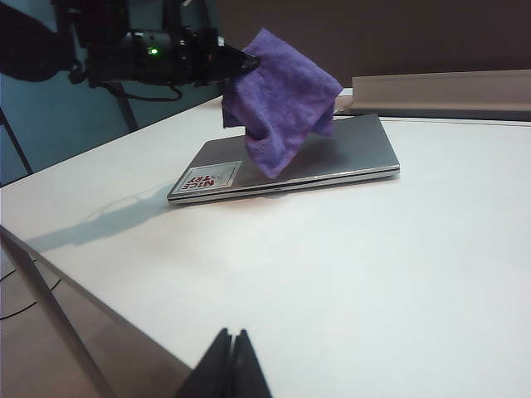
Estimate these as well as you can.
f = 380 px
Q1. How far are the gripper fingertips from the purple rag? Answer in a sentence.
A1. The fingertips are 43.6 cm from the purple rag.

